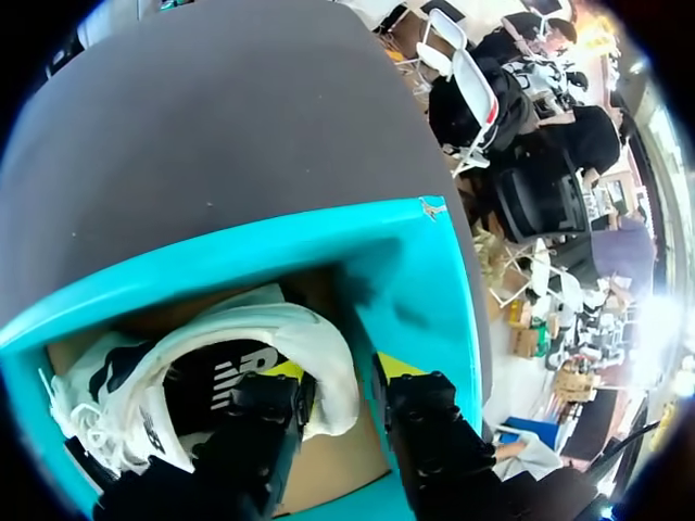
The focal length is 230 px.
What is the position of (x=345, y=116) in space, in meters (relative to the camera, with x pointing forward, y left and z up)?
(0.239, -0.001, 0.183)

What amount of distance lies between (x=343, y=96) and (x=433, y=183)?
171 mm

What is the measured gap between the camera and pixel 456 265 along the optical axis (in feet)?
0.279

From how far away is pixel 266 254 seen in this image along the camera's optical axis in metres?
0.065

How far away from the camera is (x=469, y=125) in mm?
682

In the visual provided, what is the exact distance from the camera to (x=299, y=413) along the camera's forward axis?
0.239ft

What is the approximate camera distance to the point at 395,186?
0.255 m

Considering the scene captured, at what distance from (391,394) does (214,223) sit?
18.2 centimetres

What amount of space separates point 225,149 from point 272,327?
186mm

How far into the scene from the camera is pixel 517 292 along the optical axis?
4.977ft

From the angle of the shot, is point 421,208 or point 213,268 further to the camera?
point 421,208

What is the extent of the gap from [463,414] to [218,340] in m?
0.130

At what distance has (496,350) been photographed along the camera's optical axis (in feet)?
4.943

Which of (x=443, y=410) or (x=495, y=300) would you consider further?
(x=495, y=300)

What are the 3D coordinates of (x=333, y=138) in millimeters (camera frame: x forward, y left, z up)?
(228, 13, 142)

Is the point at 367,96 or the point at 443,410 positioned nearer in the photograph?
the point at 443,410

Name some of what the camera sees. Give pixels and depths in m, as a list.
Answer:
- light-looking shoe (273,327): 0.087 m

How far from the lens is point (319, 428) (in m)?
0.081
